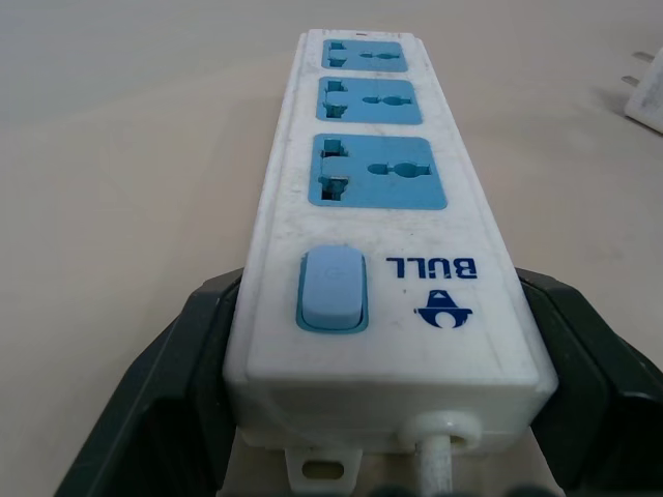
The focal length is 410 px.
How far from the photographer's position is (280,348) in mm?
67

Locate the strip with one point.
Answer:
(380,228)

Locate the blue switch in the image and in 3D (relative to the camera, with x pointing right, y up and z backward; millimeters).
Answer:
[332,288], at (0, -7, -72)

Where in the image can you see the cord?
[436, 461]

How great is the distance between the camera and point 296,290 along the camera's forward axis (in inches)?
2.96

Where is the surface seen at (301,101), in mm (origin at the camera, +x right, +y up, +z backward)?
(-9, 47, -130)

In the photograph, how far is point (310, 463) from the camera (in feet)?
0.26

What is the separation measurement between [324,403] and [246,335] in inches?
0.68

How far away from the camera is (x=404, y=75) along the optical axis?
0.486ft

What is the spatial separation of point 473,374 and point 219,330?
42 mm

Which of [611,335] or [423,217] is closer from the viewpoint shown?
[611,335]

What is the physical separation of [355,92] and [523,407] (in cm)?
10.6

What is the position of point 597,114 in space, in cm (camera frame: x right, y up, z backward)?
(14.0, 7.2, -21.3)

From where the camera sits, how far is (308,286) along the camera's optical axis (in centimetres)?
7.2

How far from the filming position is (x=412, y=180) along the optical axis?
3.92 inches

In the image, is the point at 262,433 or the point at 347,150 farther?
the point at 347,150

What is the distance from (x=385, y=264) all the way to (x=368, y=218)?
0.045ft

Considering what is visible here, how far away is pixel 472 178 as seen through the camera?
102mm

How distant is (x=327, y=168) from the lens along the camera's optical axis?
10.3 cm

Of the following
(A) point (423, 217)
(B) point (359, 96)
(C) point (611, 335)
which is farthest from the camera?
(B) point (359, 96)
